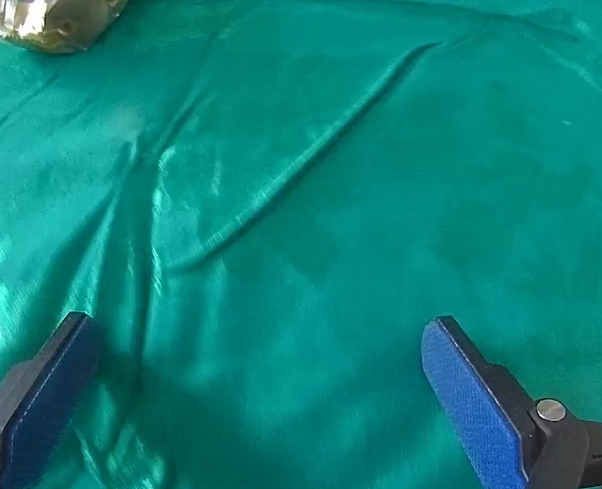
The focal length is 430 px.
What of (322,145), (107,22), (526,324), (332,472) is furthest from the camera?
(107,22)

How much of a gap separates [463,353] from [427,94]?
12.1 centimetres

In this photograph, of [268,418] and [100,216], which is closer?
[268,418]

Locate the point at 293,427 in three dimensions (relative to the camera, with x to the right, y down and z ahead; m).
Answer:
(-0.001, 0.049, 0.107)

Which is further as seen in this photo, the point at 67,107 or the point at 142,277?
the point at 67,107

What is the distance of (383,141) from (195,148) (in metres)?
0.072

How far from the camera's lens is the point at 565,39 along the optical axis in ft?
0.706

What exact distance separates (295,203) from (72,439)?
102 mm

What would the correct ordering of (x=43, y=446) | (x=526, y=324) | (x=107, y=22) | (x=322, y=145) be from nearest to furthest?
(x=43, y=446), (x=526, y=324), (x=322, y=145), (x=107, y=22)

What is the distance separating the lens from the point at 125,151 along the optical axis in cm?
15.2

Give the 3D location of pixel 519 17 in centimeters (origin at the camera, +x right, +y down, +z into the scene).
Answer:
(14.5, -13.9, 22.2)

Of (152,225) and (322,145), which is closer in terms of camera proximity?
(152,225)

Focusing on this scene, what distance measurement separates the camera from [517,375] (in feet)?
0.380

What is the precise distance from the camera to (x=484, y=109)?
17.2 cm

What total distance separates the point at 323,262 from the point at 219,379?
47 mm

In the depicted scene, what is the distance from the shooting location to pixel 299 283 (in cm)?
12.9

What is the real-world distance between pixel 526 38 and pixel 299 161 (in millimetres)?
174

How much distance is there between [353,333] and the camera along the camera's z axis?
0.399 ft

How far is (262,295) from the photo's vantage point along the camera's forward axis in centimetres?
12.6

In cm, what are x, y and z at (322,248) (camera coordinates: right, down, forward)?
(0.7, 0.1, 13.5)

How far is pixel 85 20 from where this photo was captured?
169 mm

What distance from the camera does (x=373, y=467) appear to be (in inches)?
4.04
